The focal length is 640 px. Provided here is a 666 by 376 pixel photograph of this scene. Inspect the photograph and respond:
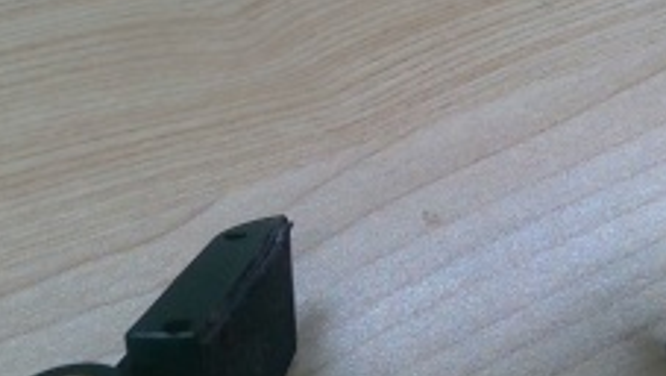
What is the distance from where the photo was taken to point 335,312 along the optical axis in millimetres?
110

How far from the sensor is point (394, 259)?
11.4cm

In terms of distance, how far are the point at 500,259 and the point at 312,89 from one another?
5.5 cm

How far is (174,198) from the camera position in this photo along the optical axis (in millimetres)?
127

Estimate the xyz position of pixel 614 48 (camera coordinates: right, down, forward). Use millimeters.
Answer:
(62, -31, 135)

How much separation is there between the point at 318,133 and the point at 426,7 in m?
0.043

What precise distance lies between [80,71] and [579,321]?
0.116 meters

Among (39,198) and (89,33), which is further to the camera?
(89,33)

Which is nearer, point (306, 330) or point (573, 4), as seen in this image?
point (306, 330)

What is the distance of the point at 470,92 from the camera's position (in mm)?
133

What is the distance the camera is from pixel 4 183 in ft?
0.438

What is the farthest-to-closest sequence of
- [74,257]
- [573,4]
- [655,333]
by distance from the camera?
[573,4] → [74,257] → [655,333]

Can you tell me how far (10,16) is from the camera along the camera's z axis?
160mm

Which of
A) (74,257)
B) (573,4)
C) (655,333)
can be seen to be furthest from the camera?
(573,4)

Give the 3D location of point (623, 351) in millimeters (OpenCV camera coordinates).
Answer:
(49, 27, 99)

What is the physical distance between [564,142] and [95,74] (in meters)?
0.101

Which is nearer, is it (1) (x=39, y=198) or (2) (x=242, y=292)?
(2) (x=242, y=292)

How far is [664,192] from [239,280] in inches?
3.33

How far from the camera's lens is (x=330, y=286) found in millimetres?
113

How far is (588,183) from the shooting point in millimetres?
117

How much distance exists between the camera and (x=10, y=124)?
0.142 metres

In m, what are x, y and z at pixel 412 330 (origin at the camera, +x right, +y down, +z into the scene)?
(0.014, 0.024, 0.106)
